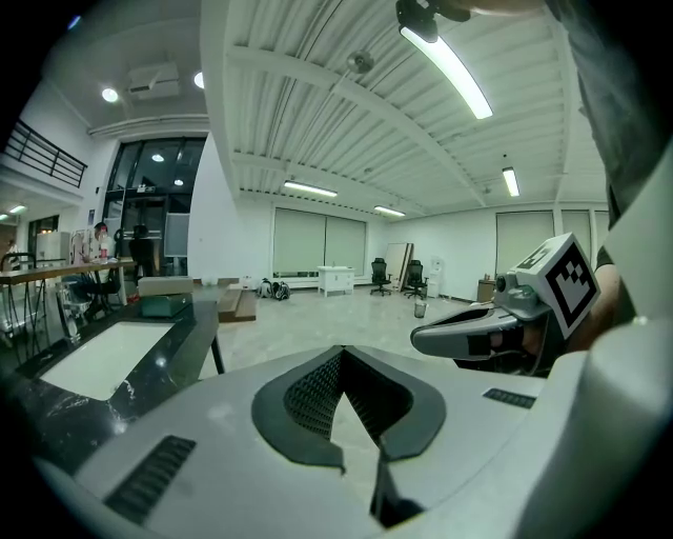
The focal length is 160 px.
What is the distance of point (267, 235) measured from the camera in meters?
4.371

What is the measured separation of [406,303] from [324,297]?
85.70 inches

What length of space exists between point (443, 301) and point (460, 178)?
3240 millimetres

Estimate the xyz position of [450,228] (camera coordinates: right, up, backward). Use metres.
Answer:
(3.406, 1.211, -4.215)

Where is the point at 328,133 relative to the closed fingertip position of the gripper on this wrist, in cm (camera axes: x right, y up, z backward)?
(-16.4, 198.3, -174.4)

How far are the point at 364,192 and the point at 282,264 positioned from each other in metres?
3.165

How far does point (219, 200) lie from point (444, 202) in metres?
6.321

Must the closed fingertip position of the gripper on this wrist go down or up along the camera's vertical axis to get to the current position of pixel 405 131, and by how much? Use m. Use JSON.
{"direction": "up", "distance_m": 1.722}

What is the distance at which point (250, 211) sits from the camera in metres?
4.040

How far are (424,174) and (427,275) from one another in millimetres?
3261

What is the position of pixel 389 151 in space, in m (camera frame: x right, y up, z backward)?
(0.818, 1.922, -2.184)

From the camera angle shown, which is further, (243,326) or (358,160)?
(358,160)

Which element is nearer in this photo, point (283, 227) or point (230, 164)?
point (230, 164)

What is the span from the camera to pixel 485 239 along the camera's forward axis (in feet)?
11.083

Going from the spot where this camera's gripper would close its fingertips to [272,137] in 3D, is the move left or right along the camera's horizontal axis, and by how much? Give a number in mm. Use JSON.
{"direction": "left", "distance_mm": 1020}

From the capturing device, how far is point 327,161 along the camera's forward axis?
263.2 centimetres

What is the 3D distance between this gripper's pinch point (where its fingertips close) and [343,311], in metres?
3.223

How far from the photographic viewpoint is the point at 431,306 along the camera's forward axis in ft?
11.617

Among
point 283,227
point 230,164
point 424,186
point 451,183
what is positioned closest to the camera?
point 230,164

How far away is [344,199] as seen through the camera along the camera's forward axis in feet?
15.501

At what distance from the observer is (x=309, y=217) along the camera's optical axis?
5028mm

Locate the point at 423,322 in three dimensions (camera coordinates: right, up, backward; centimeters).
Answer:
(151.7, -98.5, -259.9)

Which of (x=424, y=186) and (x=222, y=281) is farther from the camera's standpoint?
(x=222, y=281)

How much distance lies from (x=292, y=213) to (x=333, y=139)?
308.2cm

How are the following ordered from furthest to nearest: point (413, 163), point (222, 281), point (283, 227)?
1. point (283, 227)
2. point (222, 281)
3. point (413, 163)

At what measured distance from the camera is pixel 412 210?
4.426 metres

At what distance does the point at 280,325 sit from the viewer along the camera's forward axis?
232.3 cm
